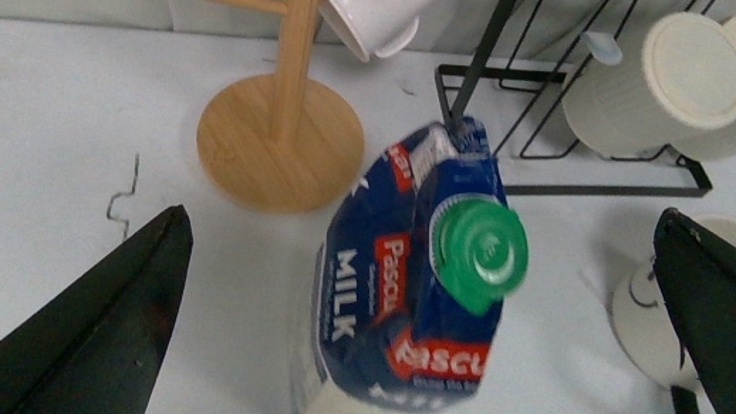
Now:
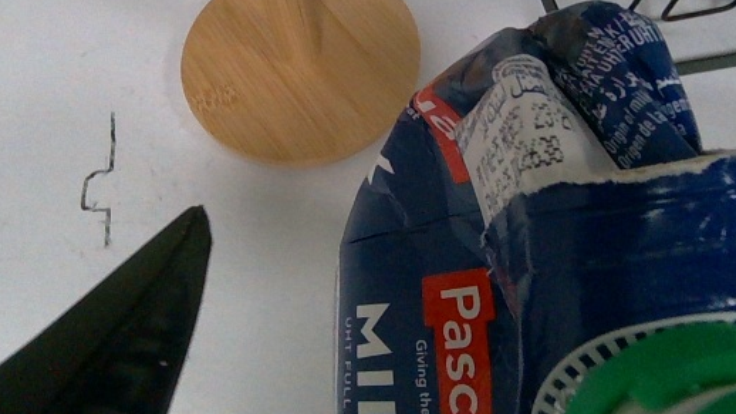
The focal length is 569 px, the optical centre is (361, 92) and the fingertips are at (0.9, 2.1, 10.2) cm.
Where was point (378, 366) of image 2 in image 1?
[348, 279]
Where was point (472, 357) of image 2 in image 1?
[397, 271]
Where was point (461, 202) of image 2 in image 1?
[402, 199]
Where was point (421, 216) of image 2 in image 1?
[379, 209]
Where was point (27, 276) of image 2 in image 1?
[58, 258]
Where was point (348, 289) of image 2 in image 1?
[333, 247]
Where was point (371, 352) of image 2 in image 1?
[344, 275]
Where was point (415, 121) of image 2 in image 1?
[384, 162]
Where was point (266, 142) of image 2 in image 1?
[252, 191]
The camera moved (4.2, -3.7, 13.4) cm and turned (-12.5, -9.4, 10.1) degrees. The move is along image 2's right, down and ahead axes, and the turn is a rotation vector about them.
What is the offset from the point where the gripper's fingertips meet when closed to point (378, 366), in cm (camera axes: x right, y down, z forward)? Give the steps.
In image 1: (348, 279)
Lens distortion: small
Without the rotation = (348, 279) rotated by (12.5, 9.4, -10.1) degrees = (462, 142)
Parallax in y = 142 - 366 = -224 px
Pixels from centre = 142 - 92 = 50 px
Depth = (focal length * move down - pixels from centre * move ahead) / parallax = (569 * (-3.7) - 50 * 13.4) / (-224) = (-2105.3 - 670) / (-224) = -2775.3 / (-224) = 12.4 cm
Right of the camera = (x - centre x) * depth / focal length = (378 - 361) * 12.4 / 569 = 0.4 cm
Down from the camera = (y - centre y) * depth / focal length = (366 - 92) * 12.4 / 569 = 6.0 cm
Offset = (right, down, depth) - fingertips = (0.4, 6.0, 12.4) - (0.9, 2.1, 10.2) = (-0.5, 3.9, 2.2) cm
Would the fingertips close on that exact spot? no
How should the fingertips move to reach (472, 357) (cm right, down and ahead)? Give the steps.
In image 1: (397, 271)
Lens distortion: small
Without the rotation = (397, 271) rotated by (12.5, 9.4, -10.1) degrees = (509, 128)
Parallax in y = 128 - 357 = -229 px
Pixels from centre = 128 - 92 = 36 px
Depth = (focal length * move down - pixels from centre * move ahead) / parallax = (569 * (-3.7) - 36 * 13.4) / (-229) = (-2105.3 - 482.4) / (-229) = -2587.7 / (-229) = 11.3 cm
Right of the camera = (x - centre x) * depth / focal length = (472 - 361) * 11.3 / 569 = 2.2 cm
Down from the camera = (y - centre y) * depth / focal length = (357 - 92) * 11.3 / 569 = 5.3 cm
Offset = (right, down, depth) - fingertips = (2.2, 5.3, 11.3) - (0.9, 2.1, 10.2) = (1.3, 3.2, 1.1) cm
Would the fingertips close on that exact spot? no
